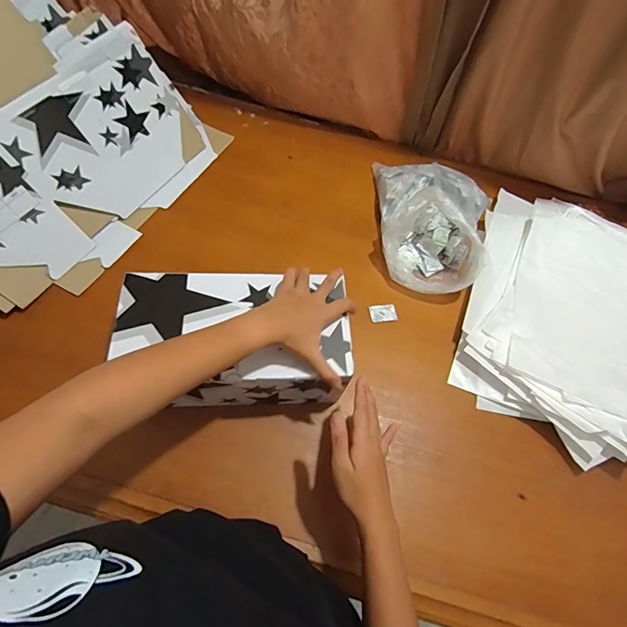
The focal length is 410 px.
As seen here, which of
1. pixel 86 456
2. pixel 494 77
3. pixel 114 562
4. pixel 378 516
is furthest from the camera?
pixel 494 77

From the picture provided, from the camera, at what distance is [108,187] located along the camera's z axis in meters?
0.65

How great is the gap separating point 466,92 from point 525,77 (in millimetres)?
96

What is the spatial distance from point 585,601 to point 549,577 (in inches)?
1.64

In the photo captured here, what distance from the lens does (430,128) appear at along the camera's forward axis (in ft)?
2.57

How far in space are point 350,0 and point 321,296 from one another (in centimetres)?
45.7

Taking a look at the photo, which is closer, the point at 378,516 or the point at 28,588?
the point at 28,588

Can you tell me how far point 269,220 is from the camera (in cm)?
70.8

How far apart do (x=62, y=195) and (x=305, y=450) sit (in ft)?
1.67

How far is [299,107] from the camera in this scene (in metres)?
0.82

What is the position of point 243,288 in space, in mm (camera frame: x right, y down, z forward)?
(-90, -32, 521)

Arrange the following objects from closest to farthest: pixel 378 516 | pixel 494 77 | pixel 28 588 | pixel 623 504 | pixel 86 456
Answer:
pixel 28 588
pixel 86 456
pixel 378 516
pixel 623 504
pixel 494 77

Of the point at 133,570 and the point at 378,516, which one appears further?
the point at 378,516

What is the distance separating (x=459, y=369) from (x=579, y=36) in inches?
19.42

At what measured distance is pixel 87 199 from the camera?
627mm

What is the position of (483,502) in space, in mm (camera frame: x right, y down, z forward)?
(219, 244, 526)

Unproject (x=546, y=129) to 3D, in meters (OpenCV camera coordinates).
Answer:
(0.393, -0.309, 0.688)

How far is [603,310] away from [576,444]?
250mm

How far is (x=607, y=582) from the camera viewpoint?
494mm

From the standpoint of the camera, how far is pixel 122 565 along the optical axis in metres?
0.20

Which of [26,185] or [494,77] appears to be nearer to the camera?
[26,185]

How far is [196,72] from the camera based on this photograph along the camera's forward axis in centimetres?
93.3

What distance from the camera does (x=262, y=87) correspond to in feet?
2.69
